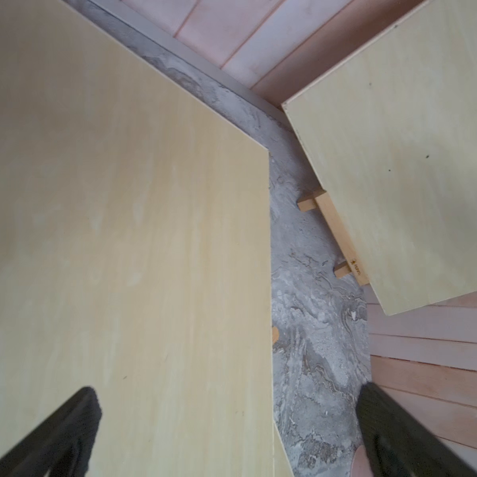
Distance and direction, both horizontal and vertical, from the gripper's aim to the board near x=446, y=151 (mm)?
282 millimeters right, then 32 millimeters up
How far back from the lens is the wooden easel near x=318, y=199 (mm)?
416 millimeters
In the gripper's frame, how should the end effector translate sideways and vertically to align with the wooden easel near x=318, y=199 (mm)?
141 millimeters right, then 42 millimeters down
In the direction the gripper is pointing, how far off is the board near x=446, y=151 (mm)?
296 millimeters
